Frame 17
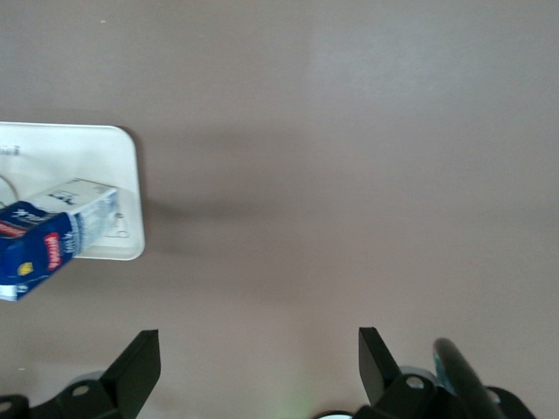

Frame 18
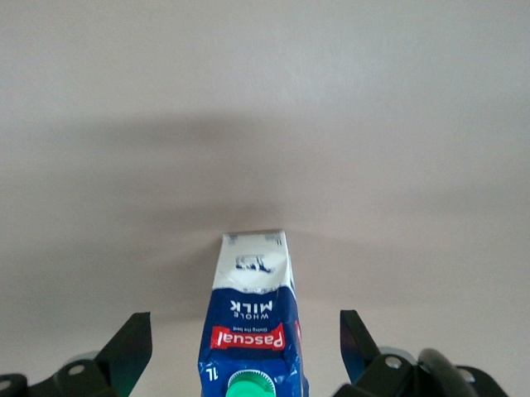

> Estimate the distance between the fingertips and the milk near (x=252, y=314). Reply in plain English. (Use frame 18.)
The milk near (x=252, y=314) is 96 mm away.
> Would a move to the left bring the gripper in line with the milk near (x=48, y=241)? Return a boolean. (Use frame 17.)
true
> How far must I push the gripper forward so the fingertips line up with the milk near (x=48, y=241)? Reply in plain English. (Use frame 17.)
That'd be 232 mm.
